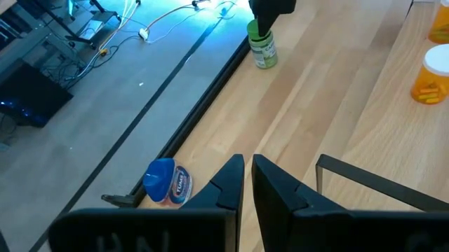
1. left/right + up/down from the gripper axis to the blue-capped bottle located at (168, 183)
You'd move 9.9 centimetres to the left and 14.1 centimetres down.
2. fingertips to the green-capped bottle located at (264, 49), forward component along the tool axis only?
39.1 centimetres.
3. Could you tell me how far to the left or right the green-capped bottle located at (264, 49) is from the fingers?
6.4 centimetres to the right, roughly.
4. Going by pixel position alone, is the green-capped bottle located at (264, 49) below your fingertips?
No.
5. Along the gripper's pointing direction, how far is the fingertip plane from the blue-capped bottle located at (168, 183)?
It's 19.7 centimetres.
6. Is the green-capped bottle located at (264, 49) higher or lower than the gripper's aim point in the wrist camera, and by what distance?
That's 4.9 centimetres up, gripper frame.
